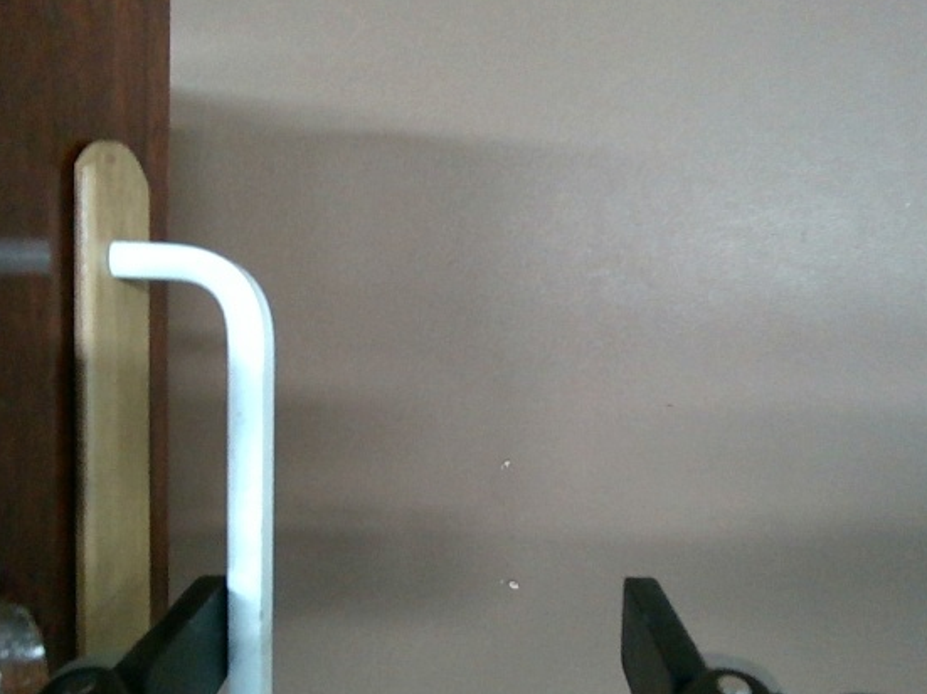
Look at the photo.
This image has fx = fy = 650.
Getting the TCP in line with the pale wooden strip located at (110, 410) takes 0.066 m left and 0.055 m up.
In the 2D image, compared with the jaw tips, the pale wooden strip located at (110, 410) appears higher.
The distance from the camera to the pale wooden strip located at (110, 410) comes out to 0.137 m.
